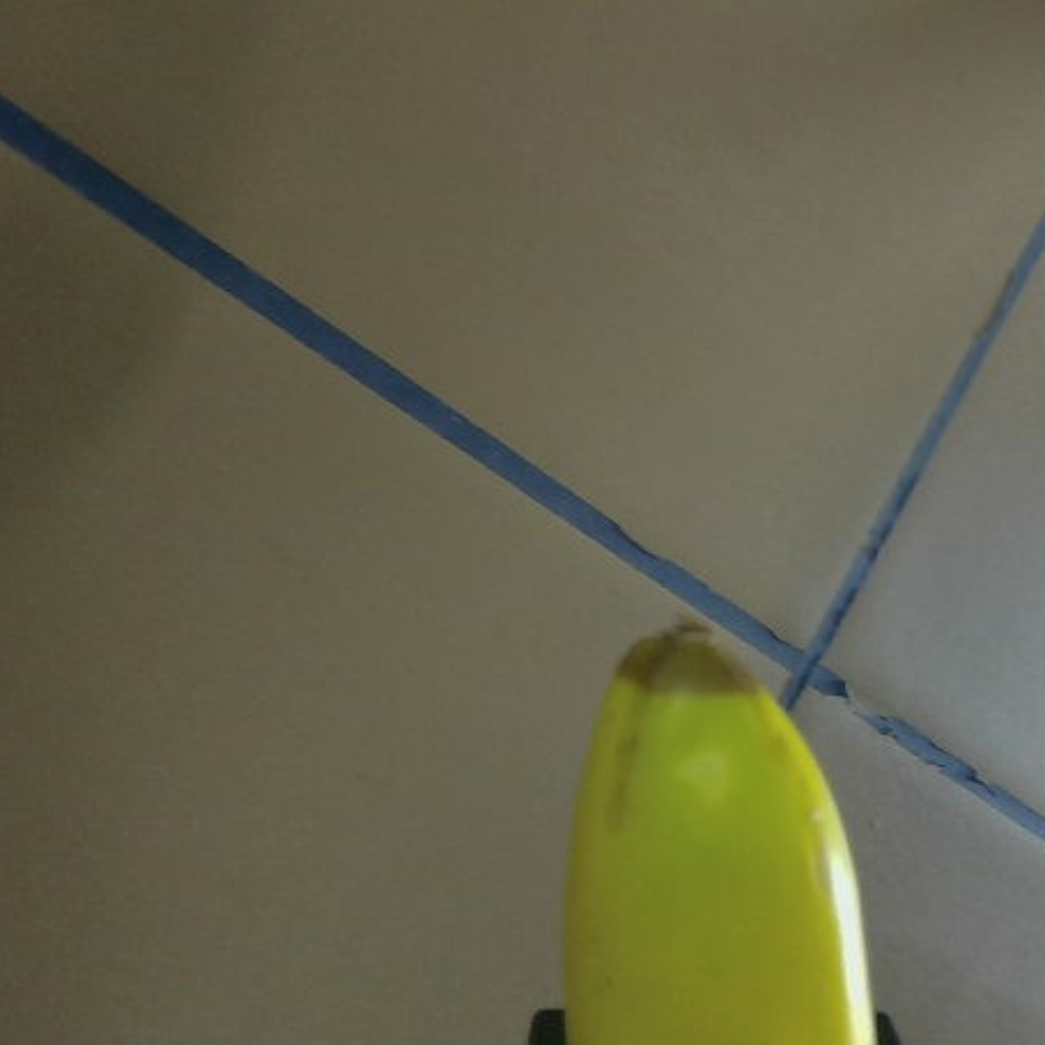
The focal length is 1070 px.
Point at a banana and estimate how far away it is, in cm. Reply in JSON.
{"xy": [713, 885], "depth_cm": 14.2}
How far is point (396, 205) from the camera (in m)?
0.334
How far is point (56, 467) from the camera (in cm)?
30.0
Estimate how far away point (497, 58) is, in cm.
34.1
